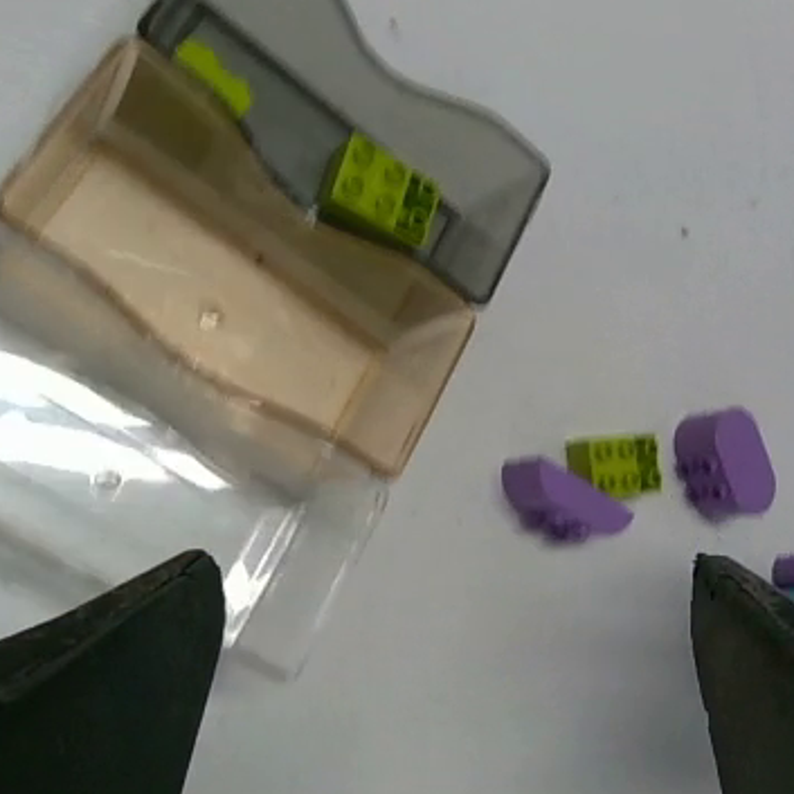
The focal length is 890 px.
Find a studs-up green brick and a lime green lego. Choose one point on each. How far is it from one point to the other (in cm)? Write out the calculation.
Studs-up green brick: pixel (619, 464), depth ≈ 45.7 cm
Lime green lego: pixel (379, 194), depth ≈ 38.7 cm
Offset in the image plane ≈ 16.5 cm
Depth offset = 45.7 - 38.7 = 7.0 cm
Distance = √(offset in the image plane² + depth offset²) = √(16.5² + 7.0²) = 17.9 cm
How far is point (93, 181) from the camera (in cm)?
34.2
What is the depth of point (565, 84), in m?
0.49
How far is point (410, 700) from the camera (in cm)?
40.0
